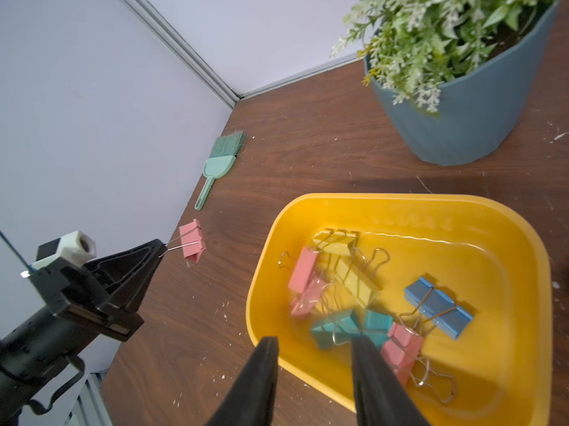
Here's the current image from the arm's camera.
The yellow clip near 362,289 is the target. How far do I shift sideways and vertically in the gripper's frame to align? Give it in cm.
right 6.0 cm; down 9.1 cm
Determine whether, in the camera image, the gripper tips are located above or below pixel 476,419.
above
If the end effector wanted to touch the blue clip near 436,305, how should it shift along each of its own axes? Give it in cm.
right 11.8 cm; down 7.8 cm; forward 9.9 cm
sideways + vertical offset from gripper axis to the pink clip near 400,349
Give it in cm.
right 8.3 cm; down 10.4 cm
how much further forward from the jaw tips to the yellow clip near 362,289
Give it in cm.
13.2 cm
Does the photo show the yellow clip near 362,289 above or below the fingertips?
above
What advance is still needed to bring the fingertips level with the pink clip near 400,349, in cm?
7.7 cm
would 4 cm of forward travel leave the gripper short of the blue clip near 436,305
yes
